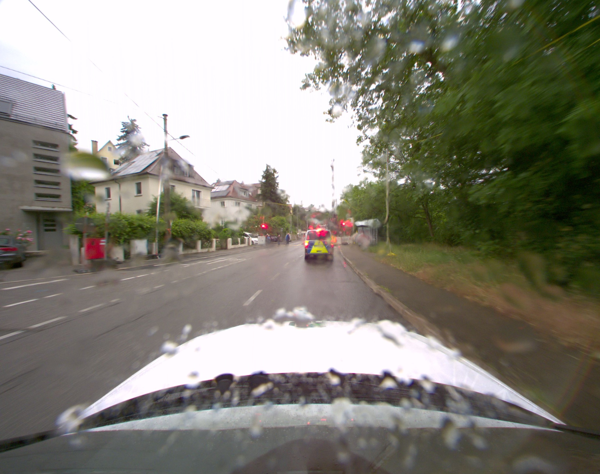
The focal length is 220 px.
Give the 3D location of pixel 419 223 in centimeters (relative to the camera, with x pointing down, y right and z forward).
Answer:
(-128, 1243, 2416)

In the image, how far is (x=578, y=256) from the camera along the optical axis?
14.0 feet

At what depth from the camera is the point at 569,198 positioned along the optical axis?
14.1ft

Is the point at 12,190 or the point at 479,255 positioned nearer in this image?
the point at 479,255

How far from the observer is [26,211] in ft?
45.7

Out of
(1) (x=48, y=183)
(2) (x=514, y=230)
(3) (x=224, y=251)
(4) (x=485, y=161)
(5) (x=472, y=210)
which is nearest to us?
(4) (x=485, y=161)

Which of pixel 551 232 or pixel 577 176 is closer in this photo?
pixel 577 176

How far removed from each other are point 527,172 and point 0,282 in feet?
45.0

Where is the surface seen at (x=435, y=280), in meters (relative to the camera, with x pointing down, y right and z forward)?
(1.19, 3.52, 6.03)

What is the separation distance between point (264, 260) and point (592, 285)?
1241 cm

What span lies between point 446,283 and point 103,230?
48.8ft

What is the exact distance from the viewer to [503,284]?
4795mm

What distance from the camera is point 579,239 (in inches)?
140

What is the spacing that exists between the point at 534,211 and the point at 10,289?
12520 millimetres

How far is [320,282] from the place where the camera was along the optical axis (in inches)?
283

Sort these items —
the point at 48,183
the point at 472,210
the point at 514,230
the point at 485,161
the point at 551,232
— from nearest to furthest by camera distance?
1. the point at 551,232
2. the point at 485,161
3. the point at 514,230
4. the point at 472,210
5. the point at 48,183

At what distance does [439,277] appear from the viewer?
5961 mm

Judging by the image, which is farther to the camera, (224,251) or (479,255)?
(224,251)

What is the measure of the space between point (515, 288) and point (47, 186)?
23.6 m

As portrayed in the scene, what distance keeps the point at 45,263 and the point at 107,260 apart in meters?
2.31

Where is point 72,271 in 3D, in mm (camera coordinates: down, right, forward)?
(1398, -9122, 8838)

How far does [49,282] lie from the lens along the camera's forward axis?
693cm

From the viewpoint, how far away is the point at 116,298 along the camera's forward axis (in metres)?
5.30
